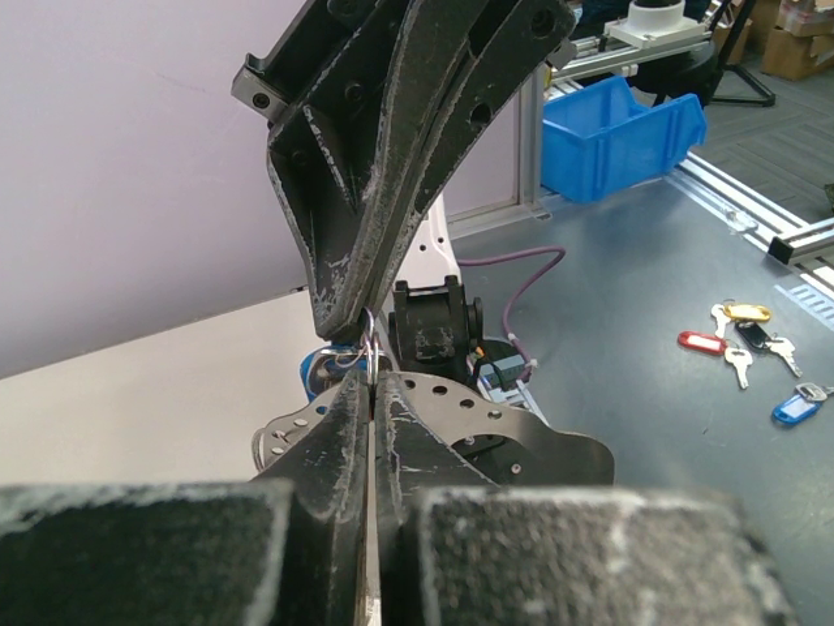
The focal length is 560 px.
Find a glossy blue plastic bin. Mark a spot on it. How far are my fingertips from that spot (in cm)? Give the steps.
Where the fingertips would meet: at (373, 382), depth ≈ 14.9 cm
Glossy blue plastic bin: at (617, 142), depth ≈ 78.3 cm
Ahead = object depth − fingertip depth = 78.3 − 14.9 = 63.4 cm
Right of the fingertips ≈ 33.5 cm
Down from the fingertips ≈ -26.0 cm
Straight-line distance = √(ahead² + right² + down²) = √(63.4² + 33.5² + (-26.0)²) = 76.3 cm
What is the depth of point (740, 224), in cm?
75.0
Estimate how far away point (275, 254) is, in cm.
83.4
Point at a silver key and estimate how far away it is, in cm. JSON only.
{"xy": [739, 357], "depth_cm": 59.0}
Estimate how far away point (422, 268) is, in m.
0.518
